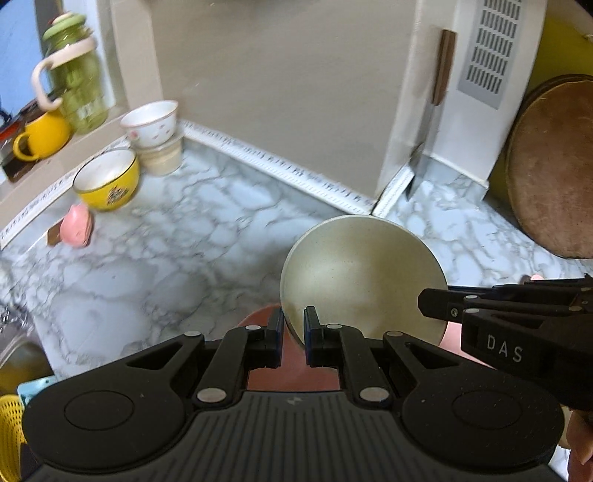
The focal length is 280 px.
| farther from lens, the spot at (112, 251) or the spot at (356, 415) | The spot at (112, 251) |
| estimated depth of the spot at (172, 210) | 42.6 centimetres |
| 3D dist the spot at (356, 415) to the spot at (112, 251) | 43.4 centimetres |
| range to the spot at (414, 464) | 3.6 centimetres |
